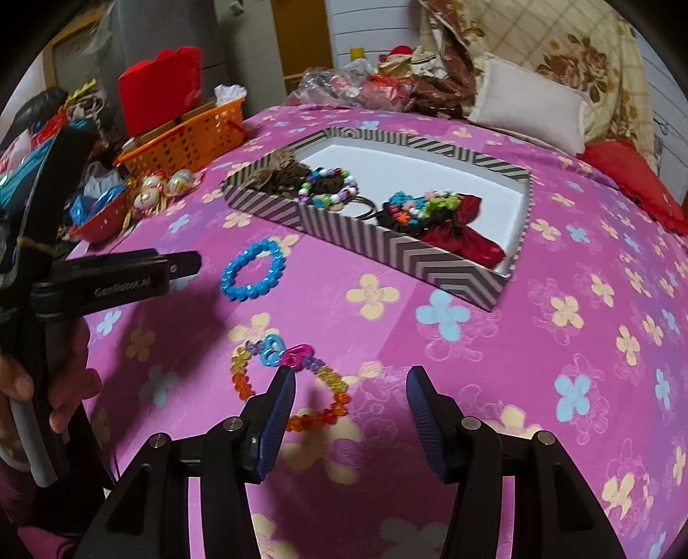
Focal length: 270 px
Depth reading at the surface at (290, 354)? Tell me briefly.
16.7 centimeters from the camera.
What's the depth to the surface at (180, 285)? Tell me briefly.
It's about 22.6 centimeters away.
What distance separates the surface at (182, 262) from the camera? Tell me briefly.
Somewhere near 16.6 centimeters.
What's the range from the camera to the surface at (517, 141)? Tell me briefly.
About 41.5 centimeters from the camera.
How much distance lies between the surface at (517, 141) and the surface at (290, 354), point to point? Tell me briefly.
approx 62.7 centimeters
